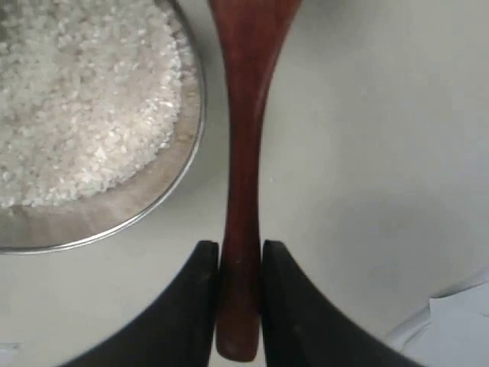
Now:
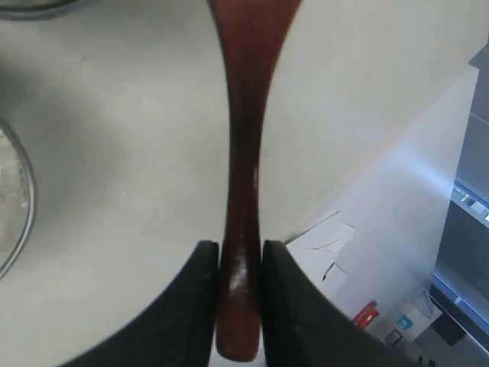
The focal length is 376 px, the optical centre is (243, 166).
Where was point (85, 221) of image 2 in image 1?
hidden
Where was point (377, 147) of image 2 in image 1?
out of view
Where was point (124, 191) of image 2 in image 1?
[270, 176]
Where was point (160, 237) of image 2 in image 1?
[297, 238]
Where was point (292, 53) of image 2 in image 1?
[466, 49]
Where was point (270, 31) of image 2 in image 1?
moved
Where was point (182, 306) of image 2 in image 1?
on the gripper
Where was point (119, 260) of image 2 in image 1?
hidden
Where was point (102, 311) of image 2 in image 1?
hidden
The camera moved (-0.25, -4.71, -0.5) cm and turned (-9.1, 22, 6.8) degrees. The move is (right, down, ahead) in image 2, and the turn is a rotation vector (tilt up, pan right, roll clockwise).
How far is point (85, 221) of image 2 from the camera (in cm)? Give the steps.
Match in image 1: hidden, so can't triangulate
Estimated depth ≈ 24.8 cm
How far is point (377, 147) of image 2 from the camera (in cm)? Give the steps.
Match in image 1: out of view, so can't triangulate
Estimated depth ≈ 45.2 cm
